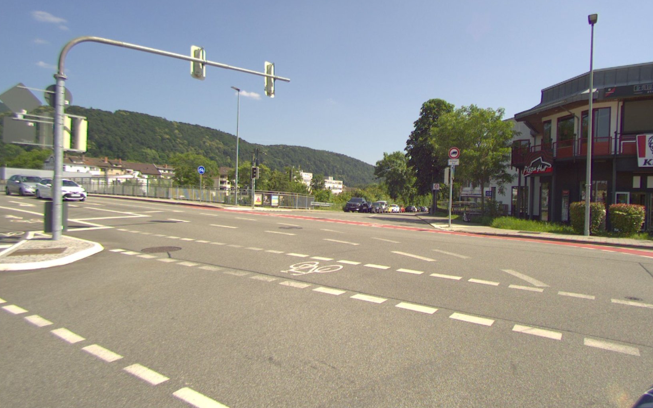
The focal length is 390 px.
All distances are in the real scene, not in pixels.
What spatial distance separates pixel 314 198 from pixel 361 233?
2949cm

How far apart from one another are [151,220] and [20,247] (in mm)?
7705

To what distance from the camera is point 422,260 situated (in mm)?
8482

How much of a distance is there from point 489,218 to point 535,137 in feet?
50.9

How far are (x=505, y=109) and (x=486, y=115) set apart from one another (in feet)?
4.26

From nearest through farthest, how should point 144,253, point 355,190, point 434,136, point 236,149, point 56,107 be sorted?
point 144,253 < point 56,107 < point 434,136 < point 236,149 < point 355,190

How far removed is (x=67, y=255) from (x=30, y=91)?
4514mm

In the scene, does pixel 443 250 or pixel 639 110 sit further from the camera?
pixel 639 110

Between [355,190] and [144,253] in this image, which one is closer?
[144,253]

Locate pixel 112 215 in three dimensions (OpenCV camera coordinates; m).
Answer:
(-9.60, 0.51, 18.09)

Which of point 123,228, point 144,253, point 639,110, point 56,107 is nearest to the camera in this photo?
point 144,253

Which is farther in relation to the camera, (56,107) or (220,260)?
(56,107)

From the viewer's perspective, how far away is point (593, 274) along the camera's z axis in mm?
7398

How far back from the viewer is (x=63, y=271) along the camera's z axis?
6.97m

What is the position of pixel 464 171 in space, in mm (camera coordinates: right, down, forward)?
(9713, -2216, 27441)

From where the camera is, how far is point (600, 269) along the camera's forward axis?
7.99m

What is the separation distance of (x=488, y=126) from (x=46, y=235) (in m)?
23.6

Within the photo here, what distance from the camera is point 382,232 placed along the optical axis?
1487 cm

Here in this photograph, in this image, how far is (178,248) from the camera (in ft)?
32.5

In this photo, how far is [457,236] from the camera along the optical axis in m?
14.3

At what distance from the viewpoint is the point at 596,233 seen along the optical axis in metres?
17.1

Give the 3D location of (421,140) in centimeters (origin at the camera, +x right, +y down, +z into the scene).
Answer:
(966, -617, 3969)

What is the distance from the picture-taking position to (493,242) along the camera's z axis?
39.9 ft
